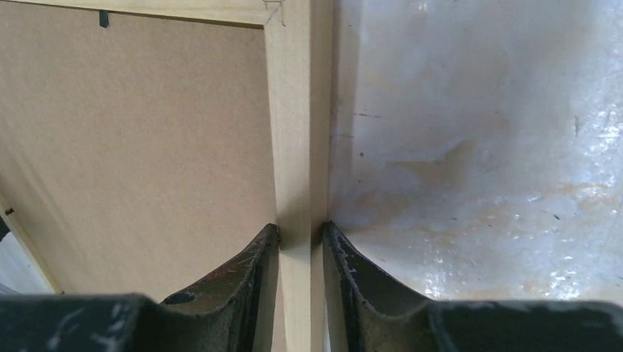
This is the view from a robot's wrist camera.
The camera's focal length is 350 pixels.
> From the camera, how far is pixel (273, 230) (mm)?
133mm
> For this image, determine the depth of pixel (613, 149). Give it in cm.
8.8cm
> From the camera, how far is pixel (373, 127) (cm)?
11.7cm
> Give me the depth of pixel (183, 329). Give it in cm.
4.3cm
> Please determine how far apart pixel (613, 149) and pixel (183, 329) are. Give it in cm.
10.6cm
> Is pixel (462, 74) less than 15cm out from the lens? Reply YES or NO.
YES
